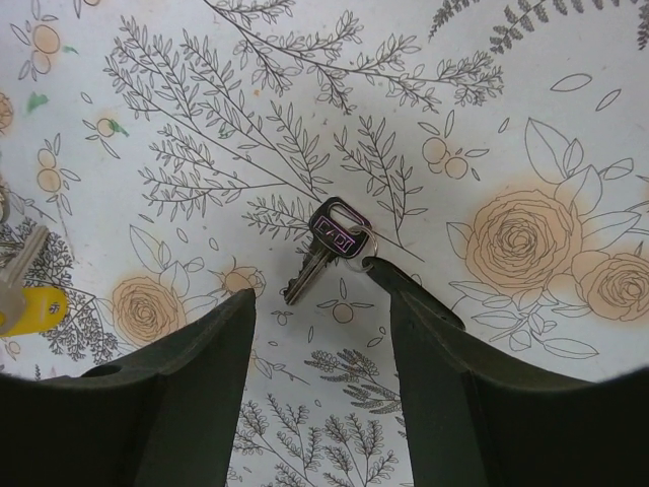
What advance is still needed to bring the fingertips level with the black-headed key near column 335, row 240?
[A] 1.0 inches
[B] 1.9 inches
A
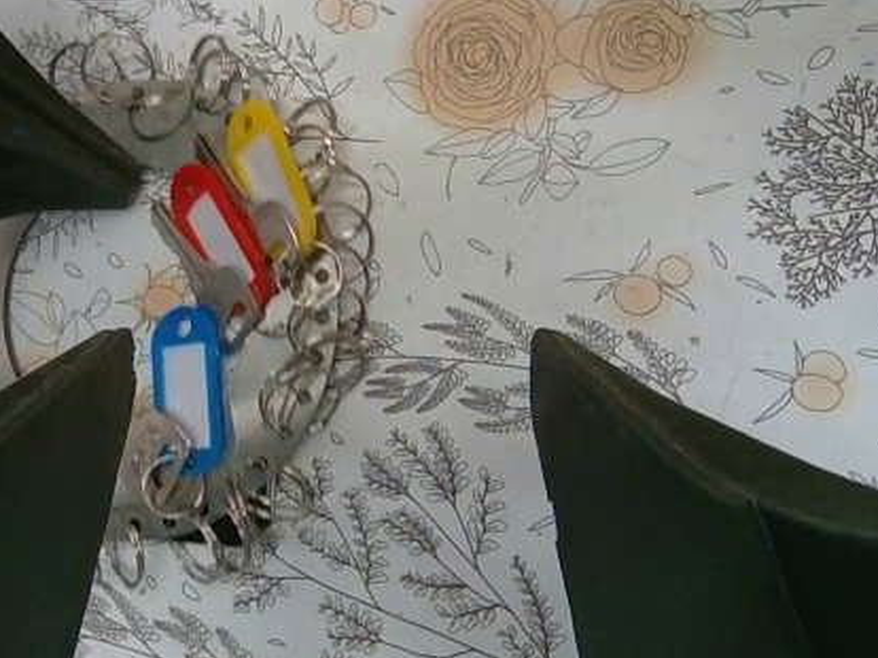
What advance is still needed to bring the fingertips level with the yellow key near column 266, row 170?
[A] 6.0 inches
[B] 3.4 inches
B
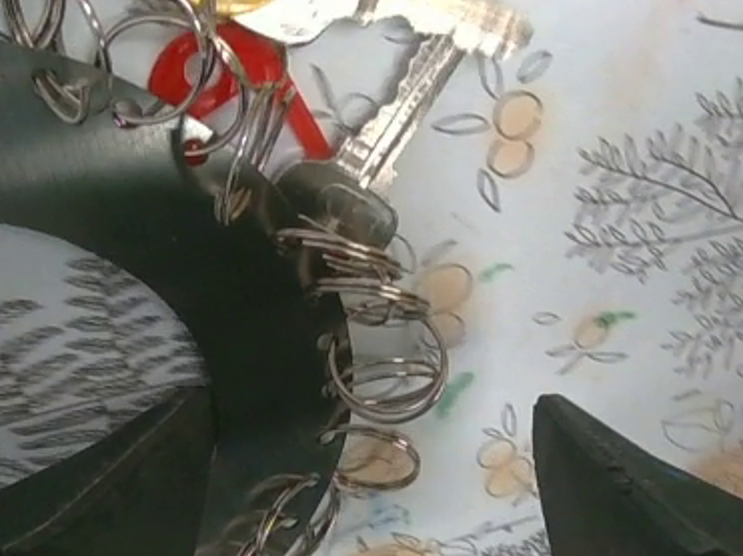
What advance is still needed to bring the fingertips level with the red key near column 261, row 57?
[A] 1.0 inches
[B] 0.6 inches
A
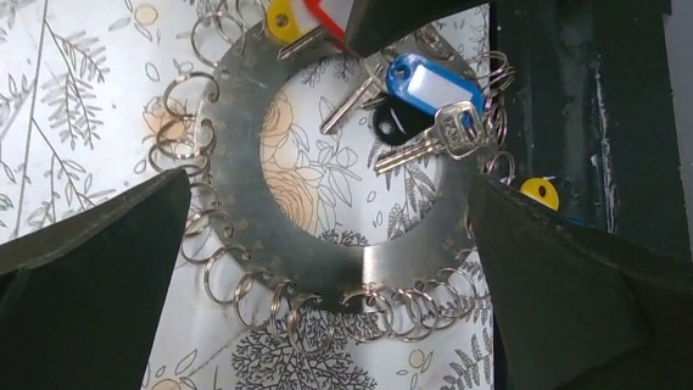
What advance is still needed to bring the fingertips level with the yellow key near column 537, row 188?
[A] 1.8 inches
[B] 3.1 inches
A
